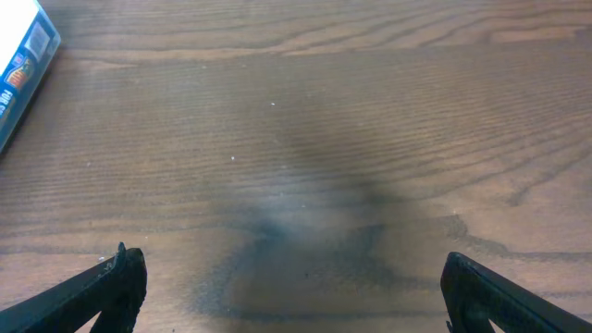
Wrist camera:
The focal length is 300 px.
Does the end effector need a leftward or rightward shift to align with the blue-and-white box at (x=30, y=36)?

left

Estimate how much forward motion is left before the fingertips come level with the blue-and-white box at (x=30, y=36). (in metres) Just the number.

0.204

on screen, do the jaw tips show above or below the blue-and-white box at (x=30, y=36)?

below

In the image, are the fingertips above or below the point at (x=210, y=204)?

below

